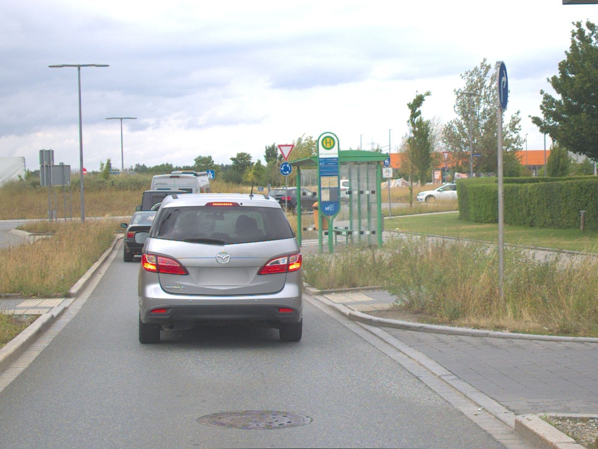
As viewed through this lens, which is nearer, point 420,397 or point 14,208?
point 420,397

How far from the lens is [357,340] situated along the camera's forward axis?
14.1 metres

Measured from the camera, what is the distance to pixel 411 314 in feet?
53.0

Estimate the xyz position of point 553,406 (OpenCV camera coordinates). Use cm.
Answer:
(184, 130, 924)

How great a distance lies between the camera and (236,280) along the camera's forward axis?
12848mm

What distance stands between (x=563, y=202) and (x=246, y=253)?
2723 cm

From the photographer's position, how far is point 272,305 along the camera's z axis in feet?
41.7

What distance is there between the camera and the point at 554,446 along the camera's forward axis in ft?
24.4

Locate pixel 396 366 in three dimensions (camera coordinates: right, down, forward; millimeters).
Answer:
(904, 1300, 11852)

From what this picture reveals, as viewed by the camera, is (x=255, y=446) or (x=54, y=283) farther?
(x=54, y=283)

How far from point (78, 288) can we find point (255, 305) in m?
8.28

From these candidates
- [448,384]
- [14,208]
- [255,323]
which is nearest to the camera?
[448,384]

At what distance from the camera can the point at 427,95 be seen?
213 ft

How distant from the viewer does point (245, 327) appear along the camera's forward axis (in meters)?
13.4

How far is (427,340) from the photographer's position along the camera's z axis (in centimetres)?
1372

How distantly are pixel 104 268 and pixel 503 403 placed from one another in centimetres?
1900

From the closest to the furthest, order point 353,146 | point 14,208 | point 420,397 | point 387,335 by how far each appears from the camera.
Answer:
point 420,397 < point 387,335 < point 353,146 < point 14,208

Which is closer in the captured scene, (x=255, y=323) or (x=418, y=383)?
(x=418, y=383)

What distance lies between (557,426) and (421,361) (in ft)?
13.5

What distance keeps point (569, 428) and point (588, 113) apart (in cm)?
2571

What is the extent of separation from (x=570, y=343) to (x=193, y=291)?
3812 millimetres

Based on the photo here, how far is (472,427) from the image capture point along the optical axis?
335 inches

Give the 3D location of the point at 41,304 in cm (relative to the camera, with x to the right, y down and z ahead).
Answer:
(-380, 117, 1892)
